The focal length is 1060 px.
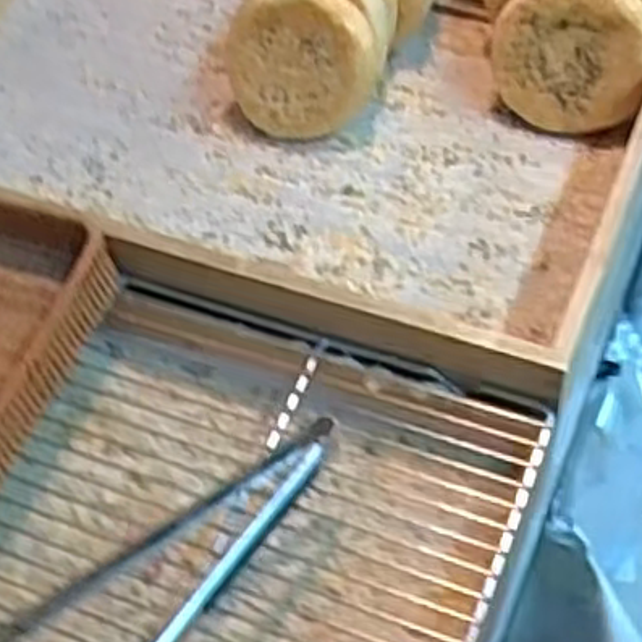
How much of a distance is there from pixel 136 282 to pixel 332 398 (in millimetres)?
168

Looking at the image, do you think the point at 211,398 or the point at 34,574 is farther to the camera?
the point at 211,398

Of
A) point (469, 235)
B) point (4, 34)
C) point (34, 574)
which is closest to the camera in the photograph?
point (34, 574)

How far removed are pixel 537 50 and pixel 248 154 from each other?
239 millimetres

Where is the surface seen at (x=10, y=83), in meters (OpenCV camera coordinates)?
(-0.271, -0.208, 0.944)

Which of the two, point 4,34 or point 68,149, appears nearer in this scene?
point 68,149

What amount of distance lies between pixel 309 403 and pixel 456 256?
0.184 metres

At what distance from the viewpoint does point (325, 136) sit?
84.8 cm

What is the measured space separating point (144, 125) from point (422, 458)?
16.52 inches

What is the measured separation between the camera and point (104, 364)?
0.707m

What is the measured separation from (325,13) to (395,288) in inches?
8.67

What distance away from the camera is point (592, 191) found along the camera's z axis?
2.551 ft

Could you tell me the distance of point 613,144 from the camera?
809 millimetres

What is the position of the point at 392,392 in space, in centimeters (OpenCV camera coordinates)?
(4.4, 4.4, 64.7)

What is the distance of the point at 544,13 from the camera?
783 mm

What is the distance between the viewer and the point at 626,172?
2.239 ft

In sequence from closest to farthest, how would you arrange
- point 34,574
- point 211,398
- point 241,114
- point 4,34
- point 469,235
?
point 34,574 < point 211,398 < point 469,235 < point 241,114 < point 4,34

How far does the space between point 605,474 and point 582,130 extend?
293 mm

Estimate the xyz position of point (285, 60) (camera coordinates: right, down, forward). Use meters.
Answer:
(-0.027, -0.201, 0.824)

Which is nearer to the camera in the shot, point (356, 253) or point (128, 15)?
point (356, 253)

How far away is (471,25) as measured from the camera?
927 mm

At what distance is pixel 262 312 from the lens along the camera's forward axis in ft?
2.275

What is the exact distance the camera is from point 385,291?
2.466 feet
